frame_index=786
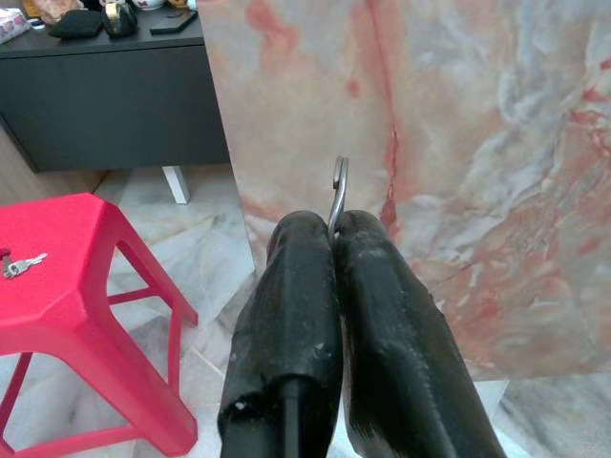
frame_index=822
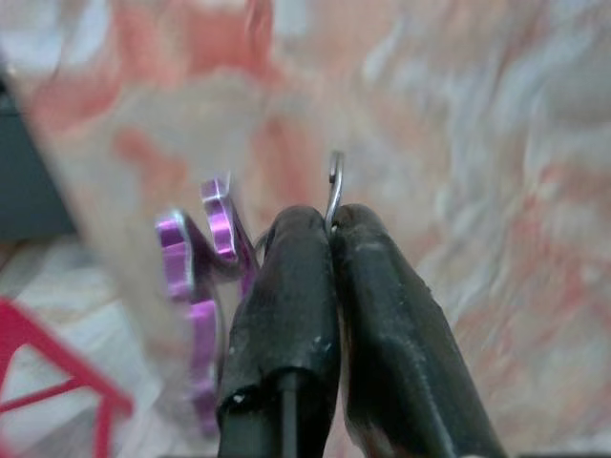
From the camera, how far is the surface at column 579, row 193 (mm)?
283 millimetres.
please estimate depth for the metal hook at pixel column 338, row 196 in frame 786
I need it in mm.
107 millimetres.
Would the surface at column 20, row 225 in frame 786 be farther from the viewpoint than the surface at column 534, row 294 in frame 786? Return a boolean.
True
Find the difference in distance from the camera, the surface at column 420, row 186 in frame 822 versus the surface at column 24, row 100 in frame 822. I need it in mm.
65 millimetres.
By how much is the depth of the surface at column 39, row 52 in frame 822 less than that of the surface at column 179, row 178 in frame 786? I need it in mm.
1072 millimetres.
